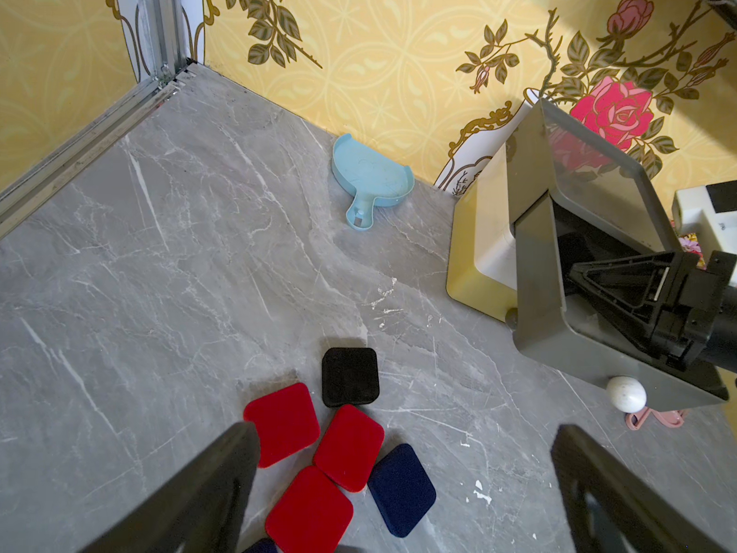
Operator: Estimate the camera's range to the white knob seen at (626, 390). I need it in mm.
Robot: approximately 269 mm
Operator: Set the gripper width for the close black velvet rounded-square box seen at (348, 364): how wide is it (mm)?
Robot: approximately 60 mm
